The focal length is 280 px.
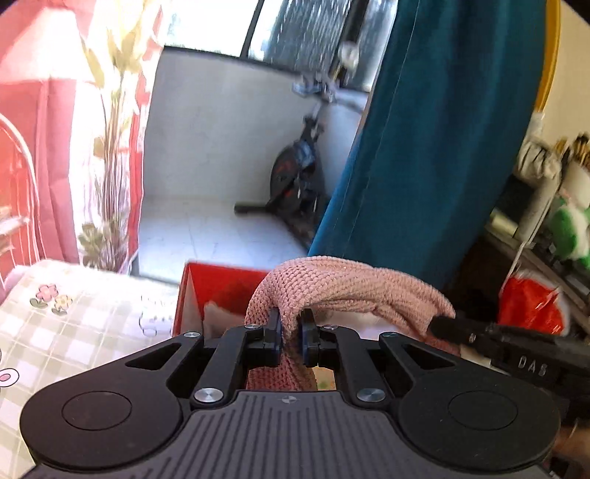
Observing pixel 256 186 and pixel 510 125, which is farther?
pixel 256 186

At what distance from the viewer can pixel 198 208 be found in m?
1.78

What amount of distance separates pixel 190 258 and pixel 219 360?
1331 millimetres

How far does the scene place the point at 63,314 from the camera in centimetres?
28.3

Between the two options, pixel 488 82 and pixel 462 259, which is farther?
pixel 462 259

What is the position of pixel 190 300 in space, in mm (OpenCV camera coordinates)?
(-100, 52, 262)

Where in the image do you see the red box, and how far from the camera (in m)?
[218, 284], 0.295 m

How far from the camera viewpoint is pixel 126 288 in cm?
37.7

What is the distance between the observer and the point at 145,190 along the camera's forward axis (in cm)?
169.4

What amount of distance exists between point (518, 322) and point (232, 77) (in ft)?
6.09

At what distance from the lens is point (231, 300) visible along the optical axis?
307 mm

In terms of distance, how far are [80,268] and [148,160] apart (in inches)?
57.69

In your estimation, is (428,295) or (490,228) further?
(490,228)

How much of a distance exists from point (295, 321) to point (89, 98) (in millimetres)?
583

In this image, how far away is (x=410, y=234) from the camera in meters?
0.42

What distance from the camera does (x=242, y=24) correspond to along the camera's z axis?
1375mm

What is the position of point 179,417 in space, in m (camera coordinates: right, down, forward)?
(-0.025, 0.037, 0.049)

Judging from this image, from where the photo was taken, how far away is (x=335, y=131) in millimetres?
1483
